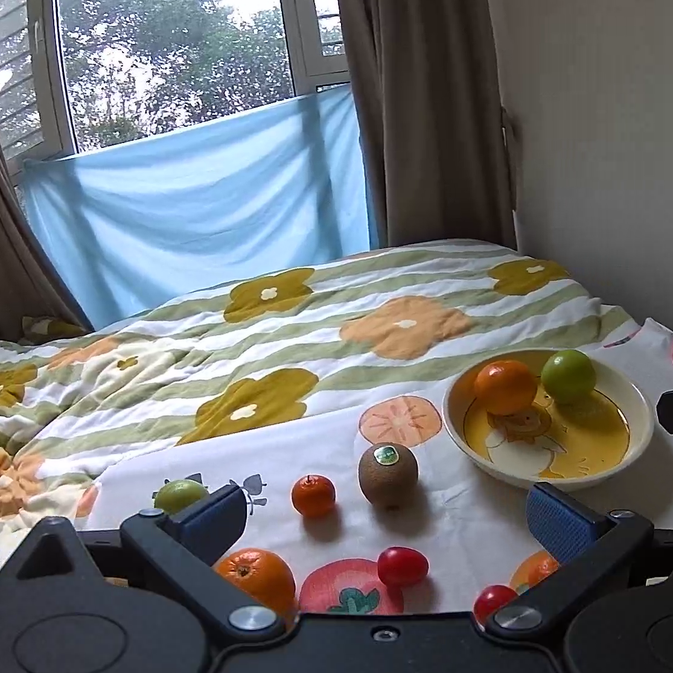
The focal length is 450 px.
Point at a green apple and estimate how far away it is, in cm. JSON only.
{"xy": [569, 375], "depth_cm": 41.0}
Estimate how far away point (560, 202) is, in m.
1.255
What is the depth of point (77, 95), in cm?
109.1
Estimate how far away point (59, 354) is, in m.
1.093
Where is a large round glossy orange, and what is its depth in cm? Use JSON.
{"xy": [506, 385], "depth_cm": 40.6}
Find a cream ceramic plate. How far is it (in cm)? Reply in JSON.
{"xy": [576, 446], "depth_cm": 38.2}
